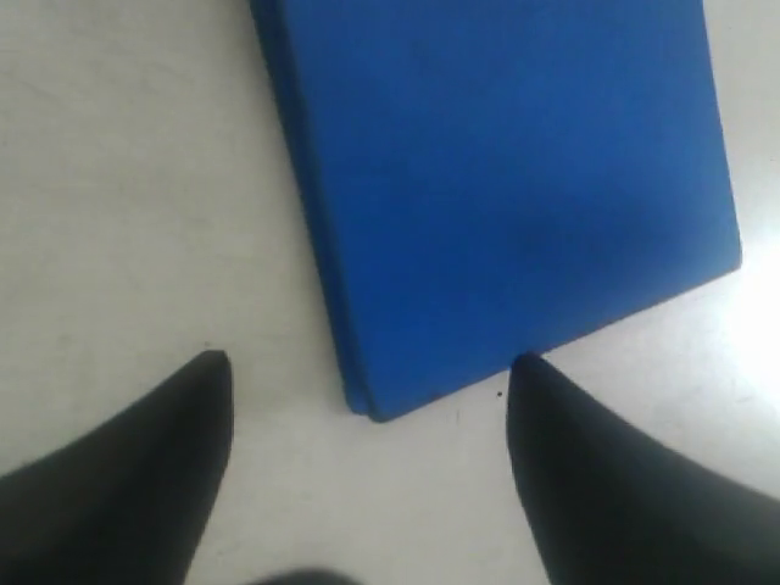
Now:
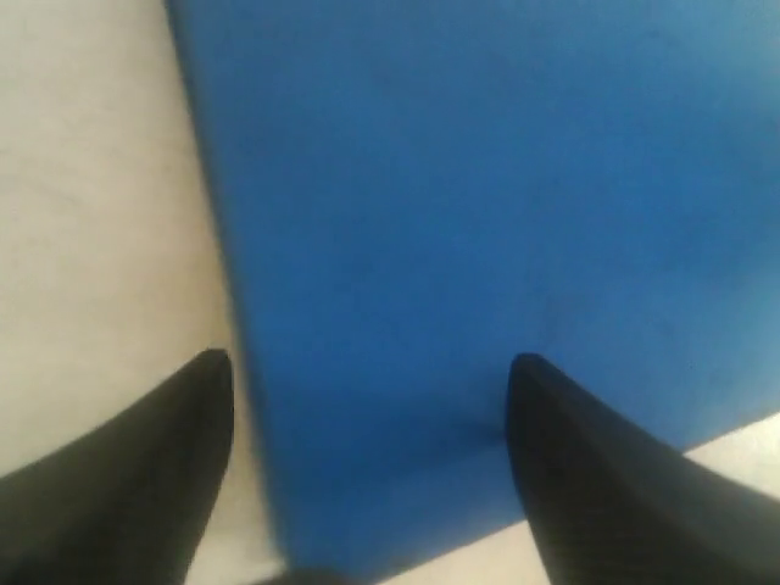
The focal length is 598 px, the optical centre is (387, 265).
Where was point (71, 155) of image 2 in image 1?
[63, 68]
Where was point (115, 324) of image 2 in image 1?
[94, 221]
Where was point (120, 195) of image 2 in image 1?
[104, 109]
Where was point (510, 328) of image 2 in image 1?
[444, 262]
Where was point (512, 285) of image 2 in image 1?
[449, 225]
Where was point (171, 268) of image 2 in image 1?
[146, 178]
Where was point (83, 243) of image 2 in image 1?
[69, 147]
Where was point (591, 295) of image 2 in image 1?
[517, 241]
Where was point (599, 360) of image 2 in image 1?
[519, 296]
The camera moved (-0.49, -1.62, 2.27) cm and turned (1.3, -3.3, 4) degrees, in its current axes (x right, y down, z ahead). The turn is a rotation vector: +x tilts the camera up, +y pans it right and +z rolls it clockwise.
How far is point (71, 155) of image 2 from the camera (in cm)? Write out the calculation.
Same point in image 1: (63, 68)
Lens distortion: small
Without the rotation = (63, 68) rotated by (-1.3, 3.3, -4) degrees = (96, 109)
Disparity in y = 109 - 155 = -46 px
Pixels from centre = 109 - 265 = -156 px
Depth = (focal length * move down - pixels from centre * move ahead) / disparity = (598 * (-1.62) - (-156) * 2.27) / (-46) = (-968.76 - (-354.12)) / (-46) = -614.64 / (-46) = 13.4 cm
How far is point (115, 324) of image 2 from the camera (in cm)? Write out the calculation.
Same point in image 1: (94, 221)
Lens distortion: small
Without the rotation = (94, 221) rotated by (-1.3, 3.3, -4) degrees = (134, 254)
Disparity in y = 254 - 324 = -70 px
Pixels from centre = 254 - 265 = -11 px
Depth = (focal length * move down - pixels from centre * move ahead) / disparity = (598 * (-1.62) - (-11) * 2.27) / (-70) = (-968.76 - (-24.97)) / (-70) = -943.79 / (-70) = 13.5 cm
